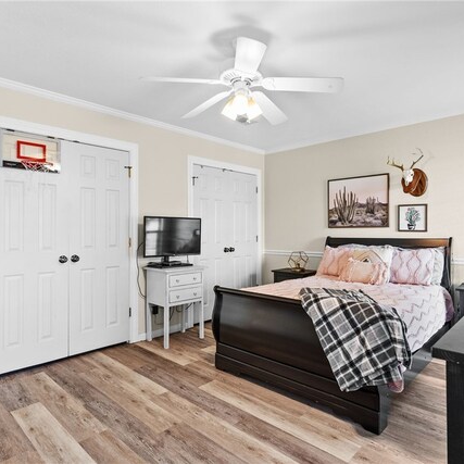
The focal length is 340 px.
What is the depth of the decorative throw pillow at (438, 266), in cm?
359.0
